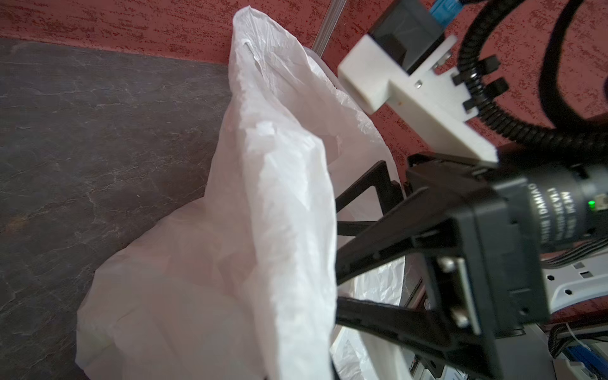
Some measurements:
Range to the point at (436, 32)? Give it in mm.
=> 103
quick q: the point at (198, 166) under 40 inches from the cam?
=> Yes
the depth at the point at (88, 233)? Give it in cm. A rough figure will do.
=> 25
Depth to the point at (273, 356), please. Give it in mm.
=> 61
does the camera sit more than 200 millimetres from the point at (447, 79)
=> No
